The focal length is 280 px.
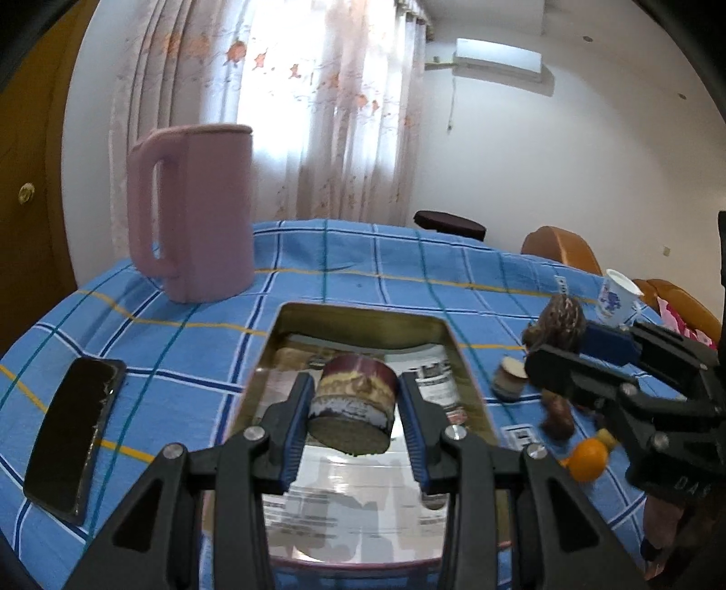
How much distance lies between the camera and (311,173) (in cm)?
127.6

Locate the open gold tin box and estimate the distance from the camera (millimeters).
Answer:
[363, 318], 244 millimeters

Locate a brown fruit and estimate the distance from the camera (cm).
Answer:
(558, 415), 17.1 cm

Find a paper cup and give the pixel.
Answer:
(615, 297)

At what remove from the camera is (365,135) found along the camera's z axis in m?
1.532

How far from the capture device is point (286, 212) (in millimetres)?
1235

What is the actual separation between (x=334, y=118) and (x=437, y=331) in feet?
4.398

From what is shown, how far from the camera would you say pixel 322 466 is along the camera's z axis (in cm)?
15.3

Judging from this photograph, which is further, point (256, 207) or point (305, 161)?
point (305, 161)

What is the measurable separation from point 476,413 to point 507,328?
0.694ft

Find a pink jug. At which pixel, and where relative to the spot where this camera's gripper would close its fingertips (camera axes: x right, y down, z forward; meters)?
(200, 213), offset (-0.171, -0.141, 0.129)

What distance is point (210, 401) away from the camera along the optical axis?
181 millimetres

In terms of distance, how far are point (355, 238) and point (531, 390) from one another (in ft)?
1.077

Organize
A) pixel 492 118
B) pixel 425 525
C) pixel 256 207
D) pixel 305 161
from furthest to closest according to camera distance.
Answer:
pixel 492 118 > pixel 305 161 > pixel 256 207 > pixel 425 525

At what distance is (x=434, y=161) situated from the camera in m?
2.241

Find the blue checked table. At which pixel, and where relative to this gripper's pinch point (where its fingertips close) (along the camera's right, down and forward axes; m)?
(363, 263), offset (0.013, -0.105, 0.285)

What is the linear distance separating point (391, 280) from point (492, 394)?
0.225 meters

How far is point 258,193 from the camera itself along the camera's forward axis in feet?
3.542

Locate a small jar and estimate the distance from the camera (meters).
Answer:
[511,379], 0.210 meters

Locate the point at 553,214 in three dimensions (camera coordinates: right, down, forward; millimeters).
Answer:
(1789, -867, 1925)

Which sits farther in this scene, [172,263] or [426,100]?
[426,100]

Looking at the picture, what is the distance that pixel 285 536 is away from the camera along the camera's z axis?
108 mm

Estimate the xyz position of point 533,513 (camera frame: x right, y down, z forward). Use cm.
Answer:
(4.3, 4.9, 4.3)
